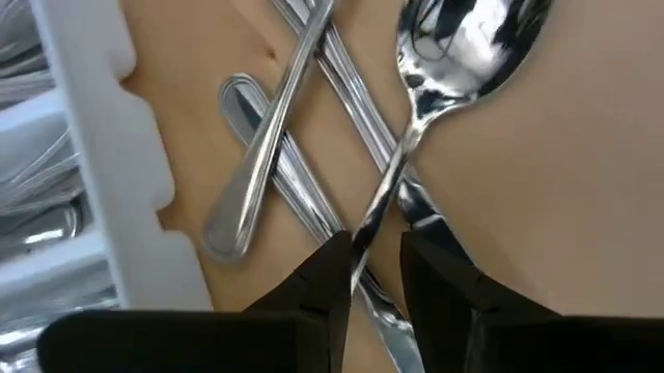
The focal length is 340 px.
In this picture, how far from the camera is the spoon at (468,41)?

10.1 centimetres

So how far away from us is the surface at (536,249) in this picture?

10.4 centimetres

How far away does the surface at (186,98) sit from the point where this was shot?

13.9 centimetres

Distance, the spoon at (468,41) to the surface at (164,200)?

11.9 centimetres

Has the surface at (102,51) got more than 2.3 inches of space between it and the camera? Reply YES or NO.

YES

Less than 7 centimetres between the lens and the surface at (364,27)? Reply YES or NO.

NO

